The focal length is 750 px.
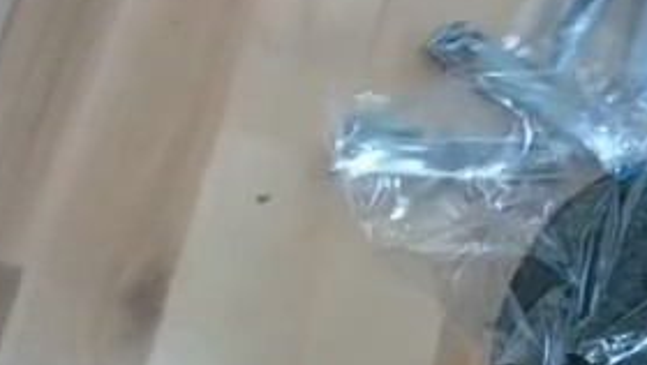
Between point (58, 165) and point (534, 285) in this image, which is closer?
point (534, 285)

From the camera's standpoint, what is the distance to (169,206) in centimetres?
26.2

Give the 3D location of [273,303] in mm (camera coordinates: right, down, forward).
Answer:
(-15, 39, 249)

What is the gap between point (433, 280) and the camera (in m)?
0.249

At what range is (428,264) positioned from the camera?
9.89 inches

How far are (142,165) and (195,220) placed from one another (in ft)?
0.086

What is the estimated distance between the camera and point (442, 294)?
247 mm

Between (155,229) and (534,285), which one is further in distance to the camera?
(155,229)

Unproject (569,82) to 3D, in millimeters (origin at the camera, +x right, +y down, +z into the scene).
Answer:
(91, -38, 273)

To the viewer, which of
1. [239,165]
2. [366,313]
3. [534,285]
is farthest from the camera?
[239,165]

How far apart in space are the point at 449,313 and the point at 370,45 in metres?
0.103

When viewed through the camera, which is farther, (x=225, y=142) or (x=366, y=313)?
(x=225, y=142)

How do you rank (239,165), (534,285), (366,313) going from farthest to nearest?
(239,165)
(366,313)
(534,285)

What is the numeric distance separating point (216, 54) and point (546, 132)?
0.120 m

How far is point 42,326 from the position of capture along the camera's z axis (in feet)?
0.816

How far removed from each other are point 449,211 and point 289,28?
88 mm

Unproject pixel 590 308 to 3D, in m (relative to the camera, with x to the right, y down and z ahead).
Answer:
(0.041, 0.019, 0.109)

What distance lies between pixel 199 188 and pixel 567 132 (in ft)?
0.420

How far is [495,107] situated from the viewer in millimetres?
271

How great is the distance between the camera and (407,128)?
10.60 inches

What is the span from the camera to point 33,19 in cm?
28.7

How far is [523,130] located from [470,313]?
7.0 cm

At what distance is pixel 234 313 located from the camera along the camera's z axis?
0.248 m
